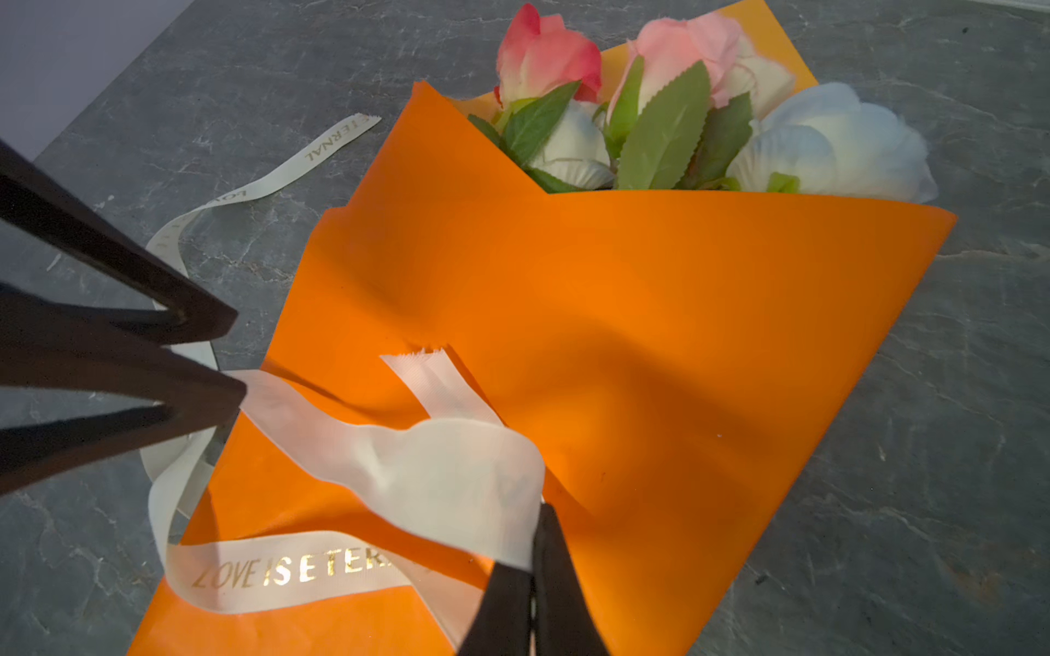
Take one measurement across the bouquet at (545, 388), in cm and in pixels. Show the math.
Physical size: about 26.6 cm
Opposite edges: (309, 241), (765, 525)
Apparent size = sqrt((765 - 309)^2 + (525 - 241)^2) = 537 px
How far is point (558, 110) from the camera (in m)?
0.19
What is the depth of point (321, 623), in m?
0.15
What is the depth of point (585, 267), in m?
0.17
